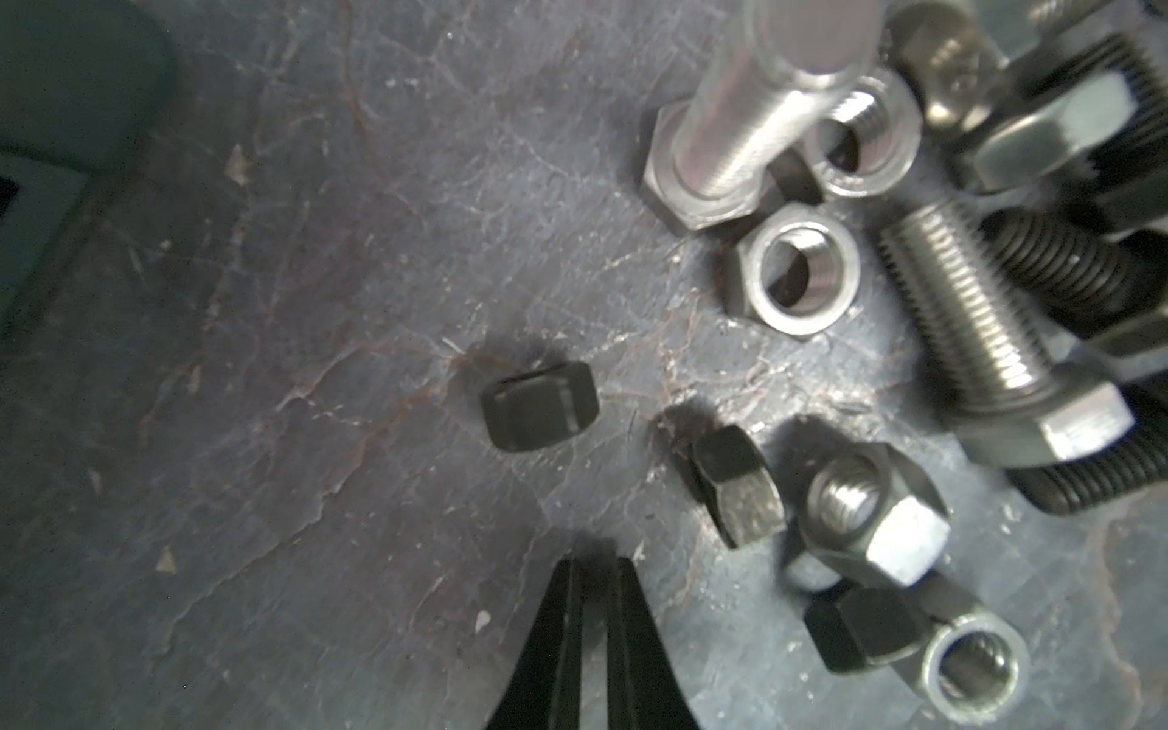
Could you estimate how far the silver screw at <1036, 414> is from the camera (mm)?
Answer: Somewhere near 74 millimetres.
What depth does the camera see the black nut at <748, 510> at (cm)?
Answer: The black nut at <748, 510> sits about 7.6 centimetres away.
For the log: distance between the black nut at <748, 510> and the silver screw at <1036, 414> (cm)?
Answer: 5.4 centimetres
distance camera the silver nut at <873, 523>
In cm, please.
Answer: Depth: 7.4 centimetres.
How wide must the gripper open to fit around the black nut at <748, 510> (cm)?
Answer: 1.2 centimetres
